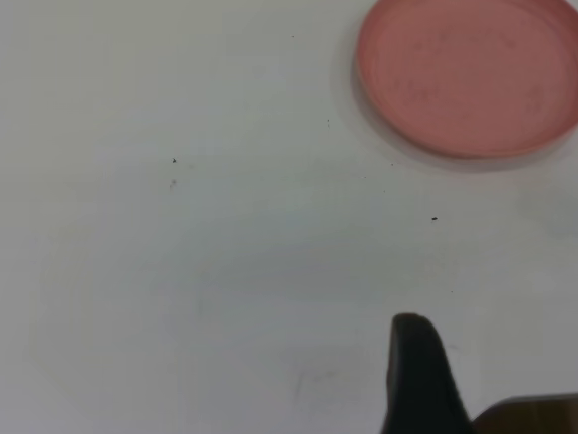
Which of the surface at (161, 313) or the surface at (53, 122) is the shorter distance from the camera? the surface at (161, 313)
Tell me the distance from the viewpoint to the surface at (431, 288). 43.8 cm
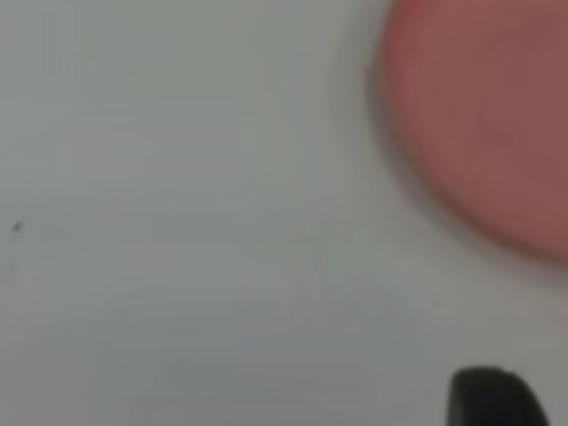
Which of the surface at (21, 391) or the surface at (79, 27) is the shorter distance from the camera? the surface at (21, 391)
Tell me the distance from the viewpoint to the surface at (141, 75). 55.5 cm
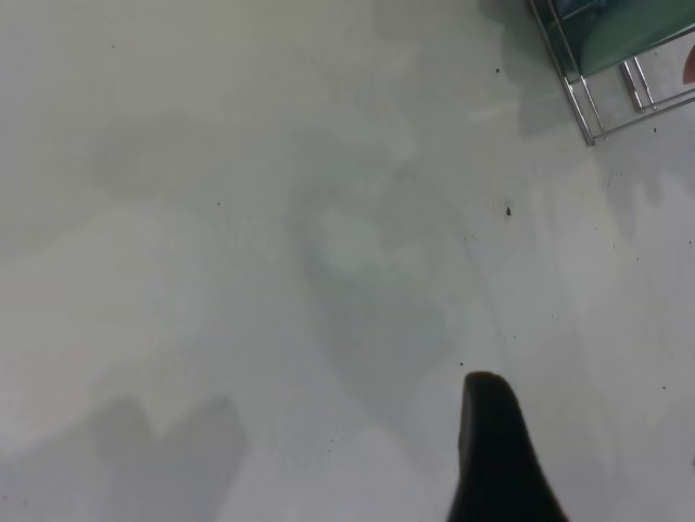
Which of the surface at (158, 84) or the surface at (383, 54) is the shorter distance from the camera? the surface at (158, 84)
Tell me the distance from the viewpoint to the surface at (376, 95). 29.1 cm
